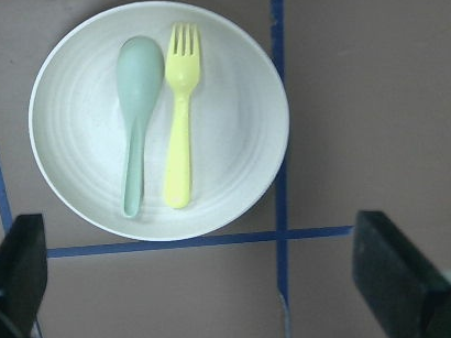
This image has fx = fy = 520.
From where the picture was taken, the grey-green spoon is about 15.9 inches away.
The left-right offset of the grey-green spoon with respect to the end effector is 1.4 inches to the left.
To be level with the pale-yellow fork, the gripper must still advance 9.7 inches.
